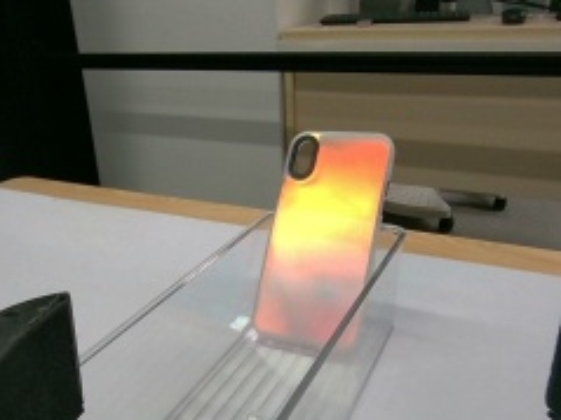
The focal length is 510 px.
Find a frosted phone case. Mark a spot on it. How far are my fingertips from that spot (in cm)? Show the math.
Where the fingertips would meet: at (308, 308), depth: about 11.2 cm
Frosted phone case: at (336, 167), depth: about 34.3 cm
Ahead = object depth - fingertip depth = 34.3 - 11.2 = 23.1 cm
Right of the fingertips: about 3.7 cm
Down from the fingertips: about -8.1 cm
Distance = sqrt(ahead^2 + right^2 + down^2) = sqrt(23.1^2 + 3.7^2 + (-8.1)^2) = 24.8 cm
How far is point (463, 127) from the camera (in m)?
1.37
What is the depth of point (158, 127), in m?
1.78
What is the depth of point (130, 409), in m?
0.26
